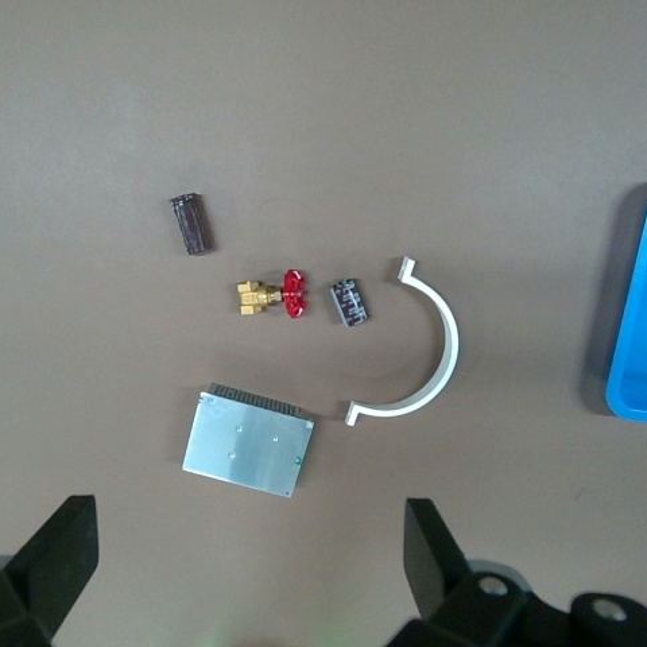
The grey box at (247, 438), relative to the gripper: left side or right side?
left

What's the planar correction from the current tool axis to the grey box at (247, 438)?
left 1.2 inches / down 3.8 inches

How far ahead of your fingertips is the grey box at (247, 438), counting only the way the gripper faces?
about 16.3 inches

